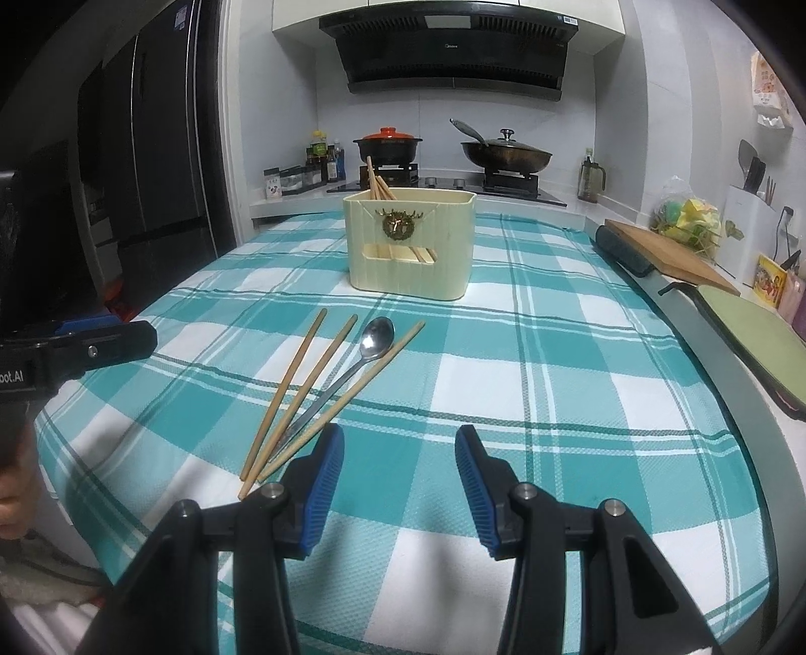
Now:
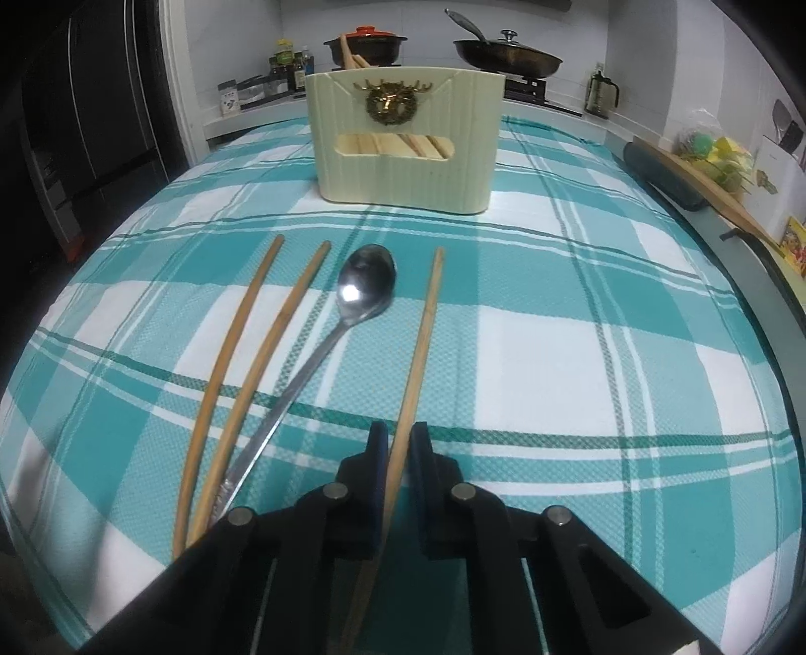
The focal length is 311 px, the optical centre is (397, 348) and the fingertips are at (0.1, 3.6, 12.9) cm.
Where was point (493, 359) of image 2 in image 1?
[446, 380]
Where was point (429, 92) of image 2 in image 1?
[421, 218]
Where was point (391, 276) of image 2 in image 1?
[391, 335]
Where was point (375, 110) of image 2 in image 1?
[388, 229]
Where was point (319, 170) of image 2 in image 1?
[350, 266]
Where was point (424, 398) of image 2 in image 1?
[403, 395]
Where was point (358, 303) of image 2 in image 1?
[372, 349]
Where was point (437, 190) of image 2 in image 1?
[426, 284]
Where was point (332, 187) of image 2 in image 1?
[359, 279]
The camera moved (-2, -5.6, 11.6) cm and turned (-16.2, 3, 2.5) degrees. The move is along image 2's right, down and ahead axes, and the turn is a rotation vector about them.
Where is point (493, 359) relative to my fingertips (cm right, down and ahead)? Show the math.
Match in image 1: (446, 380)
Lens distortion: small
Corrected for the turn = (446, 380) rotated by (16.2, -3, -2.5) degrees = (429, 290)
Shift in y = 290 - 359 = -69 px
Pixels from centre = 290 - 348 = -58 px
Depth = (focal length * move down - pixels from centre * move ahead) / shift = (311 * (-5.6) - (-58) * 11.6) / (-69) = (-1741.6 - (-672.8)) / (-69) = -1068.8 / (-69) = 15.5 cm
Right of the camera: about 5.0 cm
Down from the camera: about 0.6 cm
From the fingertips = (right, down, depth) - fingertips = (5.0, 0.6, 15.5) - (0.1, 3.6, 12.9) = (4.9, -3.0, 2.6) cm
Would the fingertips close on that exact spot? no
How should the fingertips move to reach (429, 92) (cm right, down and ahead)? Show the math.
Match in image 1: (421, 218)
Lens distortion: too large to triangulate
Depth by eye: about 16.0 cm
Right of the camera: about 2.2 cm
Down from the camera: about -17.8 cm
From the fingertips = (right, down, depth) - fingertips = (2.2, -17.8, 16.0) - (0.1, 3.6, 12.9) = (2.1, -21.4, 3.1) cm
Would the fingertips close on that exact spot? no
